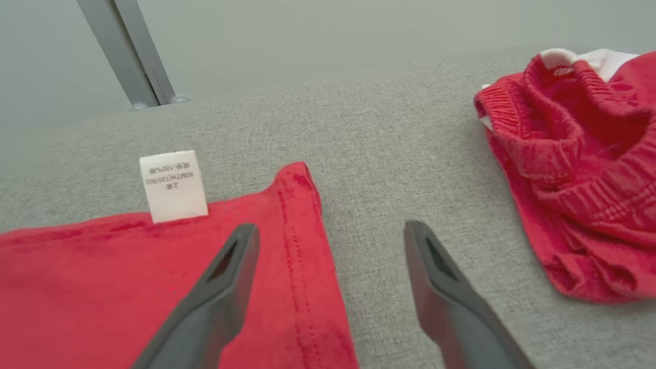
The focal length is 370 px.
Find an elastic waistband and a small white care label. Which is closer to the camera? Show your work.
Elastic waistband: pixel (620, 160), depth ~ 13.3 cm
Small white care label: pixel (173, 186), depth ~ 17.4 cm
Comparison: 13.3 < 17.4
Closer to the camera: elastic waistband
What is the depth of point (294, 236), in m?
0.161
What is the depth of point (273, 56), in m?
0.571
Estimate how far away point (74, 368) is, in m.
0.136
